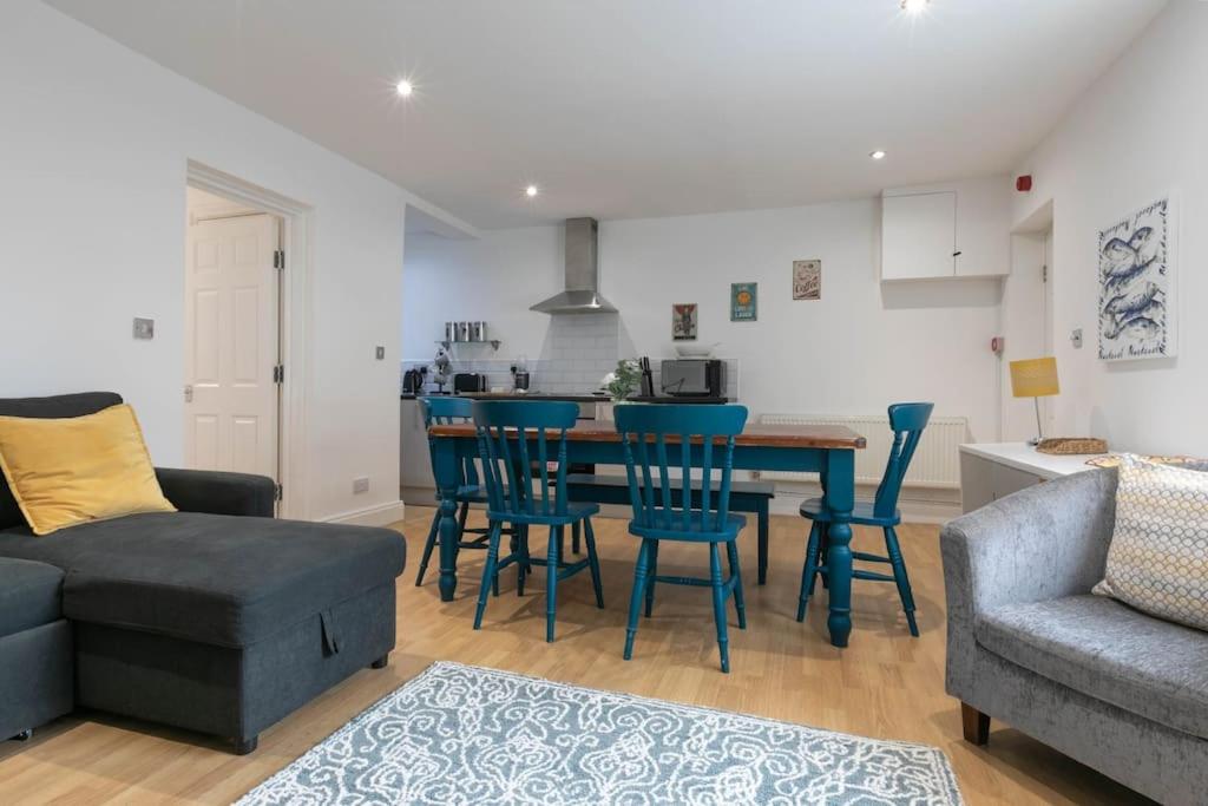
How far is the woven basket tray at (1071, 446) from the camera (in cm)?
283.0
